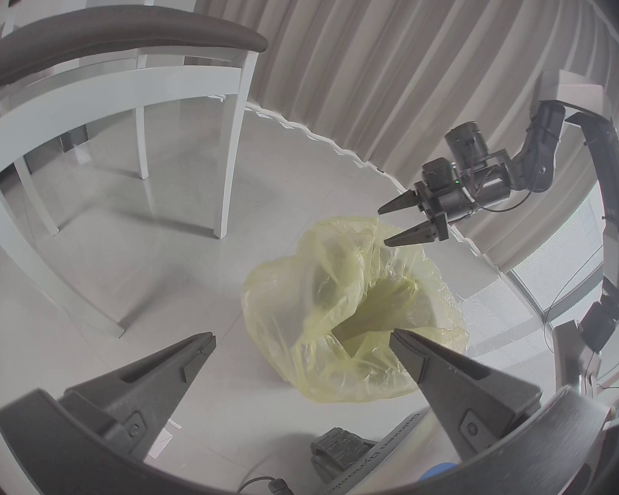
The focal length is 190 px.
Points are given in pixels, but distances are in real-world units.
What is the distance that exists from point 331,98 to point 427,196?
1.164m

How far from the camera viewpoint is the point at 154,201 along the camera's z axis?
0.452 m

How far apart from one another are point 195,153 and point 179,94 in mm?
645

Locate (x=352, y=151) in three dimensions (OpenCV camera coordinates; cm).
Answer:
(31.5, -68.1, 125.9)

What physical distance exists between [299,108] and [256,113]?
0.327 m

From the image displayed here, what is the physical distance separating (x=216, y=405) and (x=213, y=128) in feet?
3.754

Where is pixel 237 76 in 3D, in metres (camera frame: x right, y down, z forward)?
(-0.096, -0.236, 0.196)

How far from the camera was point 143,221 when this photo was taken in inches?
15.90

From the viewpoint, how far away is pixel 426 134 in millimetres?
1027

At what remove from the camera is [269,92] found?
1.135 m

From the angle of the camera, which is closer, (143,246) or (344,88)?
(143,246)

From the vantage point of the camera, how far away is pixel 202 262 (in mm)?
421

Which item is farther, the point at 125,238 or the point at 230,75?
the point at 125,238

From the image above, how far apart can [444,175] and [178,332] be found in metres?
0.554

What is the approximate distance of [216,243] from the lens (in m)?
0.467

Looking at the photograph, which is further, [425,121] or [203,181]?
[425,121]

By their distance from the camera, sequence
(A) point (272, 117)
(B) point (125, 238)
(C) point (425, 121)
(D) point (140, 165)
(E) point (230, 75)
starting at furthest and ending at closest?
(A) point (272, 117) → (C) point (425, 121) → (D) point (140, 165) → (B) point (125, 238) → (E) point (230, 75)

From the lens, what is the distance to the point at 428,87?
2.673ft

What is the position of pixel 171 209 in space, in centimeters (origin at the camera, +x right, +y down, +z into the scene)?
(-39.4, -10.9, 46.5)

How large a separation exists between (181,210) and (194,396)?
0.468 metres

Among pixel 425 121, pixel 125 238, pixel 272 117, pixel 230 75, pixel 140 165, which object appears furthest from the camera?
pixel 272 117

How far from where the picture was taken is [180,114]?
2.730 ft

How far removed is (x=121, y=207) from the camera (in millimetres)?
392
